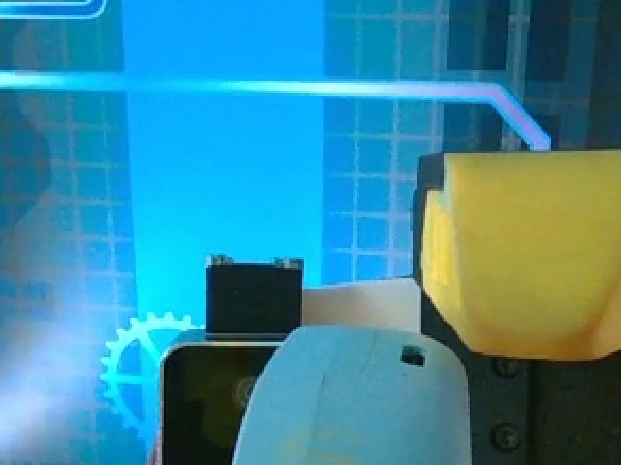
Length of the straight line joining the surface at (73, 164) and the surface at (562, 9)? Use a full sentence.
The distance separating the surface at (73, 164) and the surface at (562, 9) is roughly 0.481 meters.

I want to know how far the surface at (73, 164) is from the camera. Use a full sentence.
Relative to the camera, the surface at (73, 164) sits at a depth of 0.826 meters.

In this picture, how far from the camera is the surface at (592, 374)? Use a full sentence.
The camera sees the surface at (592, 374) at a depth of 0.169 meters.

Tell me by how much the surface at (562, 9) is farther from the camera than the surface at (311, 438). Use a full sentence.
The offset in depth of the surface at (562, 9) relative to the surface at (311, 438) is 0.626 meters.

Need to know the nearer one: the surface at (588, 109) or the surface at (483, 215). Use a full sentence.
Between the surface at (588, 109) and the surface at (483, 215), the one that comes first in depth is the surface at (483, 215).

